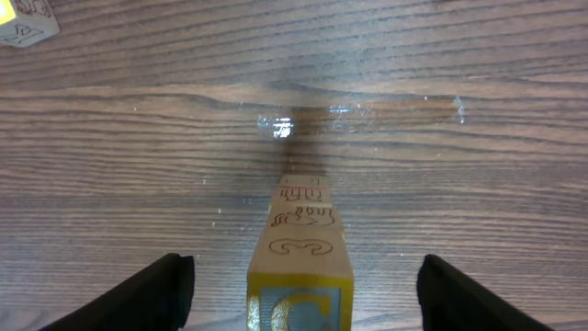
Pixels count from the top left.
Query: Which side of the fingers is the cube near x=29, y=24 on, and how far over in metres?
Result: 0.150 m left
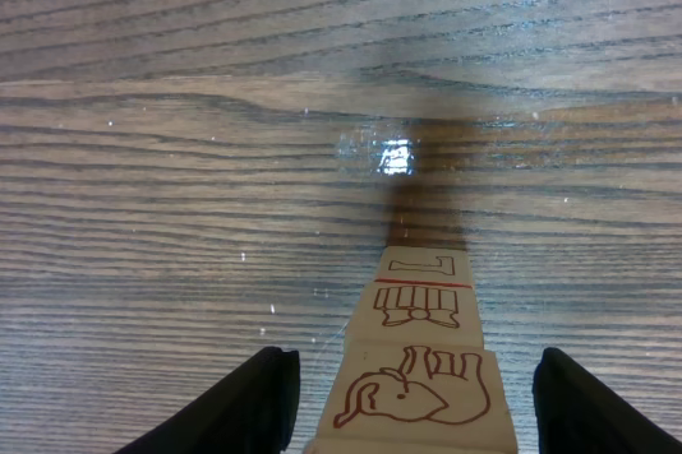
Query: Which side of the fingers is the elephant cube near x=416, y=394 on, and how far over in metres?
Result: 0.004 m right
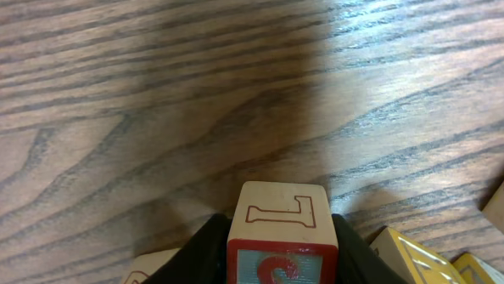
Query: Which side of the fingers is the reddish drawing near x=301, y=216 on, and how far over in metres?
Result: 0.010 m right
